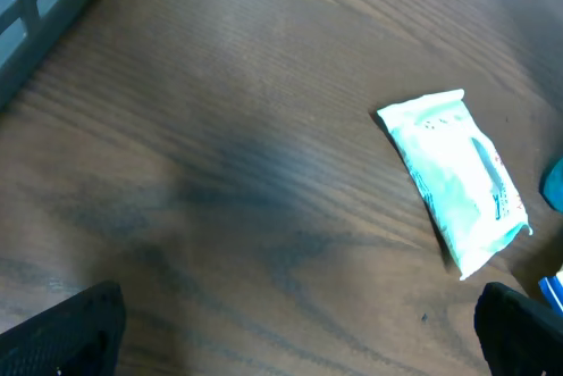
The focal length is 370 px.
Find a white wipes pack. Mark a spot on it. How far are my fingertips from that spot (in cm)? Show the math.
Where the fingertips would meet: at (293, 302), depth ≈ 9.5 cm
White wipes pack: at (455, 166), depth ≈ 23.8 cm
Forward = object depth − fingertip depth = 23.8 − 9.5 = 14.3 cm
Right of the fingertips ≈ 10.3 cm
Down from the fingertips ≈ -3.8 cm
Distance = √(forward² + right² + down²) = √(14.3² + 10.3² + (-3.8)²) = 18.0 cm
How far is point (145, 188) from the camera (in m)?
0.190
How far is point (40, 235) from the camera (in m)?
0.165
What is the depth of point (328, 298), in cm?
21.0
